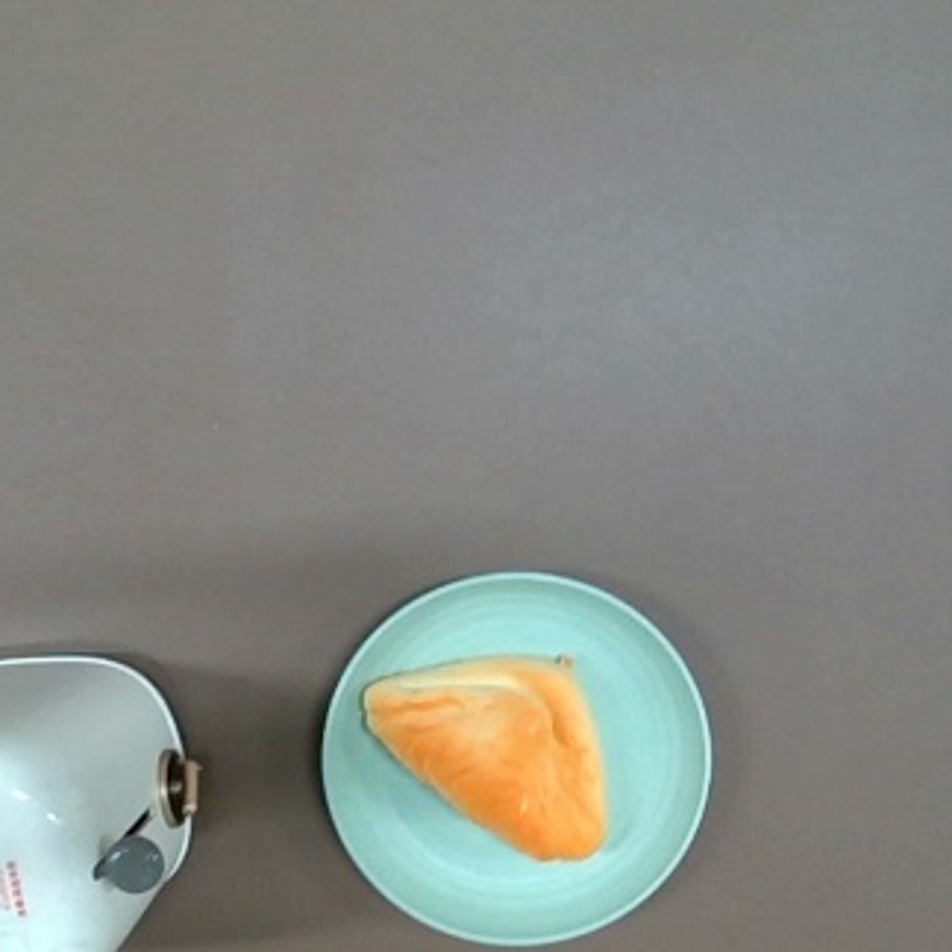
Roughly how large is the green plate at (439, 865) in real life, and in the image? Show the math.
True size ≈ 20.0 cm
Opposite edges: (324, 759), (709, 759)
Size in pixels = 709 − 324 = 385 px
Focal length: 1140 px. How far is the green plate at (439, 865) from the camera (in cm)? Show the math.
Distance from the camera = focal length × true size ÷ size in pixels = 1140 × 20.0 ÷ 385 = 59.2 cm
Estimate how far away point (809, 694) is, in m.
0.596
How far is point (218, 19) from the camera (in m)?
0.550
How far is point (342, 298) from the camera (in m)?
0.570
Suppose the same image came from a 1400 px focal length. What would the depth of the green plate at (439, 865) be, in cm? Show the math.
Distance from the camera = focal length × true size ÷ size in pixels = 1400 × 20.0 ÷ 385 = 72.7 cm
